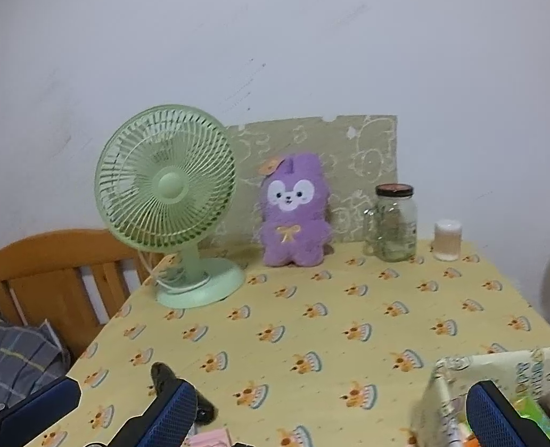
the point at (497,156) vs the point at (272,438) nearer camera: The point at (272,438)
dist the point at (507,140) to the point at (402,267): 40 centimetres
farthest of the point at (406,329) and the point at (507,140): The point at (507,140)
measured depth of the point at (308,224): 61 centimetres
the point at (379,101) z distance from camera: 63 centimetres
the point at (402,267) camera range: 56 centimetres
